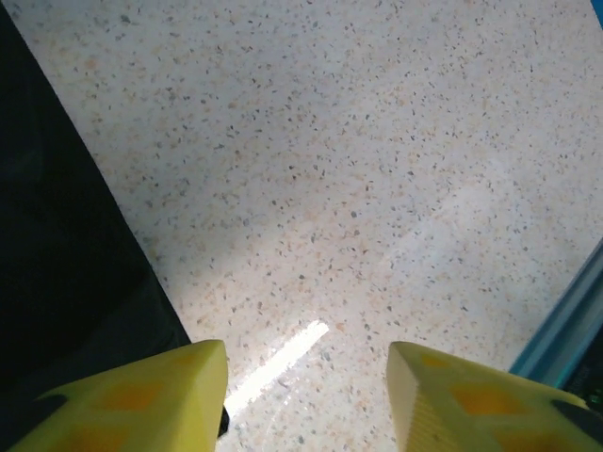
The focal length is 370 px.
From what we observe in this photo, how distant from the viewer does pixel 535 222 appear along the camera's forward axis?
274 mm

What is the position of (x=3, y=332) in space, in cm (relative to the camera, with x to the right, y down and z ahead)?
(-9.9, 3.6, 12.0)

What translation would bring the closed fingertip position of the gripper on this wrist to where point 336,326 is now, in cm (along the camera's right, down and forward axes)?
(1.7, 1.9, 10.1)

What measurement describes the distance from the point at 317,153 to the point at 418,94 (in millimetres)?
87

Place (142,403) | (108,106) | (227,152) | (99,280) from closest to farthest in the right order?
1. (142,403)
2. (99,280)
3. (108,106)
4. (227,152)

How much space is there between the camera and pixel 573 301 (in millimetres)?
293

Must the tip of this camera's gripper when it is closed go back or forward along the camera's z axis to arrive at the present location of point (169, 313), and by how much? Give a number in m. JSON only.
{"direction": "forward", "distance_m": 0.061}

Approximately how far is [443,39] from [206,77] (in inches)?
6.67

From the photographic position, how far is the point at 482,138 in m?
0.256

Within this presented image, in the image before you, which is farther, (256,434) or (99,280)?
(256,434)

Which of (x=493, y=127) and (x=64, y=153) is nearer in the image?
(x=64, y=153)

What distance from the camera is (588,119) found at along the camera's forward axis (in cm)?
31.8

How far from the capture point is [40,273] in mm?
126

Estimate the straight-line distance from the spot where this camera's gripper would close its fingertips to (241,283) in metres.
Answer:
0.087

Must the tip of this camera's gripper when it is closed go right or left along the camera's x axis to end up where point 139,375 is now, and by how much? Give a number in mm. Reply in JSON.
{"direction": "left", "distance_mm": 33}

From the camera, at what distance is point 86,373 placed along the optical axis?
0.416 feet

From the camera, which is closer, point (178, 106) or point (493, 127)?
point (178, 106)

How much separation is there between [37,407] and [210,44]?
0.166m

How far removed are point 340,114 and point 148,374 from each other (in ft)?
0.562

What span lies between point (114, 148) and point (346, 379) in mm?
159

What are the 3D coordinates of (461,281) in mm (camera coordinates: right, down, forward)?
(103, 36, 235)

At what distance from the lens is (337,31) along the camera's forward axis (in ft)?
0.692

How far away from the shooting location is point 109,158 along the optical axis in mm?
154

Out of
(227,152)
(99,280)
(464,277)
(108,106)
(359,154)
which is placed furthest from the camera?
(464,277)

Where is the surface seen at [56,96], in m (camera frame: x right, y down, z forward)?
(-0.099, -0.052, 0.147)

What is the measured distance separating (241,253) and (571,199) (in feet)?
0.917

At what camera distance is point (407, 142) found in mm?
226
